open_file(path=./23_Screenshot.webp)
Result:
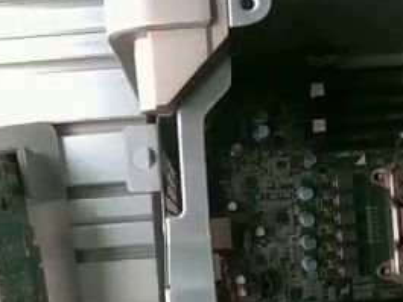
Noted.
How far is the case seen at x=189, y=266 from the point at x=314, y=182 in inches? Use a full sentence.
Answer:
From the case seen at x=189, y=266 to the point at x=314, y=182 it is 6.5 in.
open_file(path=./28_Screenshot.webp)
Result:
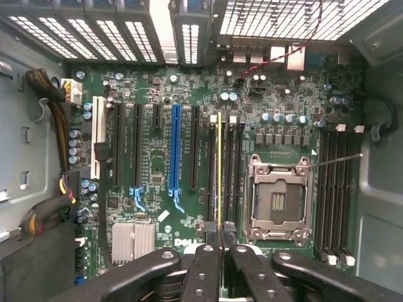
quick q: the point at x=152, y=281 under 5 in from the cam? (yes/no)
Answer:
yes
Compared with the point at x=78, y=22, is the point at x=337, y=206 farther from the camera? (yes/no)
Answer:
yes
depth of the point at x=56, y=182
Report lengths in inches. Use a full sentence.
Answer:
The camera's distance to the point at x=56, y=182 comes out to 10.3 in.
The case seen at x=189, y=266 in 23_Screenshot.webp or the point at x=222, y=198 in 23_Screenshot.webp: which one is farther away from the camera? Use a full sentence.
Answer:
From the camera's viewpoint, the farther of the case seen at x=189, y=266 in 23_Screenshot.webp and the point at x=222, y=198 in 23_Screenshot.webp is the point at x=222, y=198 in 23_Screenshot.webp.
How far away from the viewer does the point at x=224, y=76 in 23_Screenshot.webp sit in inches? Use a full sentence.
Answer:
The camera is separated from the point at x=224, y=76 in 23_Screenshot.webp by 8.9 in.
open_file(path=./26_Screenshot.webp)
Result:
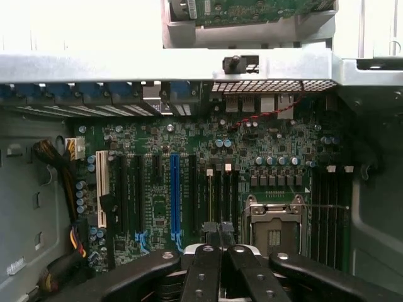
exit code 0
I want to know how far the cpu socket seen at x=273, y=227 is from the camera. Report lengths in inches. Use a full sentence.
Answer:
The depth of the cpu socket seen at x=273, y=227 is 11.5 in.
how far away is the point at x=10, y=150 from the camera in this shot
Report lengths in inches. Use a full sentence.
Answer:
The depth of the point at x=10, y=150 is 7.8 in.
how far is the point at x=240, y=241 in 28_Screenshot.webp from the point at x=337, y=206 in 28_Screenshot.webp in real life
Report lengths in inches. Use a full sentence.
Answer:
The point at x=337, y=206 in 28_Screenshot.webp and the point at x=240, y=241 in 28_Screenshot.webp are 4.6 in apart.
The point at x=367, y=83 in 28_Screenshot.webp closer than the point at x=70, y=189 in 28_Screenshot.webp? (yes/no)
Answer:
no
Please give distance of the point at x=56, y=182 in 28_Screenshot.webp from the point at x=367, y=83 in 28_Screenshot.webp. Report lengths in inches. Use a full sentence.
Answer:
The real-world distance between the point at x=56, y=182 in 28_Screenshot.webp and the point at x=367, y=83 in 28_Screenshot.webp is approximately 14.1 in.
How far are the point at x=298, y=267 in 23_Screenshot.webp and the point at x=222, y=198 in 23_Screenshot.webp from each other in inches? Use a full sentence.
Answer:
Measured point to point, the point at x=298, y=267 in 23_Screenshot.webp and the point at x=222, y=198 in 23_Screenshot.webp are 2.4 in apart.
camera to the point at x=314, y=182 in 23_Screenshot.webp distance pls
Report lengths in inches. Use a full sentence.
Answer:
The z-distance from the camera to the point at x=314, y=182 in 23_Screenshot.webp is 13.9 in.
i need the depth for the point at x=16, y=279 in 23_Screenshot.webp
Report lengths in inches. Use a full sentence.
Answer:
The camera is separated from the point at x=16, y=279 in 23_Screenshot.webp by 12.0 in.
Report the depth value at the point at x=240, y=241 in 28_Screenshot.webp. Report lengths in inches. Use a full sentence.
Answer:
In camera coordinates, the point at x=240, y=241 in 28_Screenshot.webp has a depth of 10.9 in.
